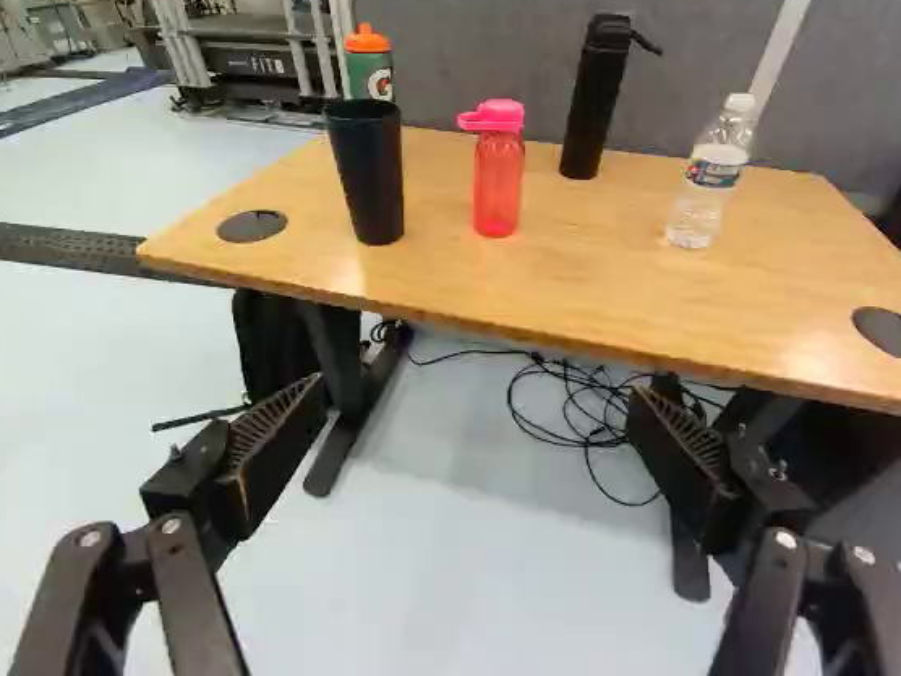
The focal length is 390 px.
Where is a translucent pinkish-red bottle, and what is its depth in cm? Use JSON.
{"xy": [498, 185], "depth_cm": 50.4}
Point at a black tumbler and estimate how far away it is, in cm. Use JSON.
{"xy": [368, 174], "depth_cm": 46.2}
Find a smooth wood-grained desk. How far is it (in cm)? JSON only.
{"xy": [590, 279], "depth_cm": 49.5}
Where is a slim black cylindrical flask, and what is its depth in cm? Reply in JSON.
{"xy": [593, 106], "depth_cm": 64.1}
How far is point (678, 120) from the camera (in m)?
0.803
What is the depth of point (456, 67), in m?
0.838
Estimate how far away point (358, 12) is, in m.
0.813
